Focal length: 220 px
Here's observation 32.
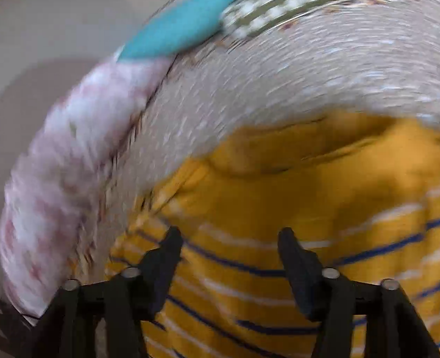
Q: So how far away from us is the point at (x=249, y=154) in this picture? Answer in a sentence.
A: Relative to the camera, the point at (x=249, y=154) sits at a depth of 0.219 m.
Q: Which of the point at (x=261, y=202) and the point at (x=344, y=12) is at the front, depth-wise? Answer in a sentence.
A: When the point at (x=261, y=202) and the point at (x=344, y=12) are compared by distance to the camera, the closer is the point at (x=261, y=202).
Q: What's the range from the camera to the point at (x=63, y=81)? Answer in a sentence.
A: From the lens, the point at (x=63, y=81) is about 1.109 m away.
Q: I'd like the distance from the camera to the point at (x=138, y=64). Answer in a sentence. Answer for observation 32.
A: The range from the camera to the point at (x=138, y=64) is 0.580 m.
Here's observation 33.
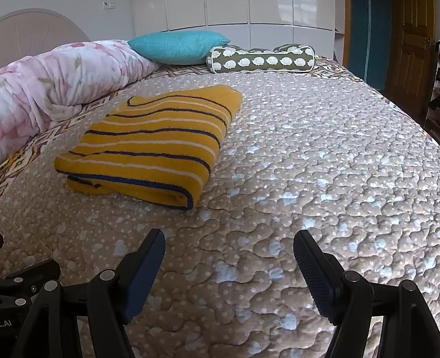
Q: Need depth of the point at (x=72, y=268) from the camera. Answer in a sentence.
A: From the lens, the point at (x=72, y=268) is about 0.152 m away.
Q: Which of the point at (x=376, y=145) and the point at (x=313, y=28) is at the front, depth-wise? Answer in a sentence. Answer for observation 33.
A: Weighing the point at (x=376, y=145) against the point at (x=313, y=28) for camera distance, the nearer is the point at (x=376, y=145).
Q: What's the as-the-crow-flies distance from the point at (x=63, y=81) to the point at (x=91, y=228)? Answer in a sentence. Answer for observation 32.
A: The vector from the point at (x=63, y=81) to the point at (x=91, y=228) has a length of 1.344 m.
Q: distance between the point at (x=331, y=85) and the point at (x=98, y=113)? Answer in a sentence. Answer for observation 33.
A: Between the point at (x=331, y=85) and the point at (x=98, y=113), the distance is 0.694 m.
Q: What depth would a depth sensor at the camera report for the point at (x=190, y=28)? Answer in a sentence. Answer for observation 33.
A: The picture puts the point at (x=190, y=28) at a depth of 1.810 m.
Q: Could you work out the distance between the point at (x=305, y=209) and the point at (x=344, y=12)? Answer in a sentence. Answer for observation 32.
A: A straight line from the point at (x=305, y=209) to the point at (x=344, y=12) would be 0.381 m long.
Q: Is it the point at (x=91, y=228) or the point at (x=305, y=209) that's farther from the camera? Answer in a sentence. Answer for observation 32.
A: Checking the point at (x=91, y=228) against the point at (x=305, y=209), the farther from the camera turns out to be the point at (x=91, y=228).
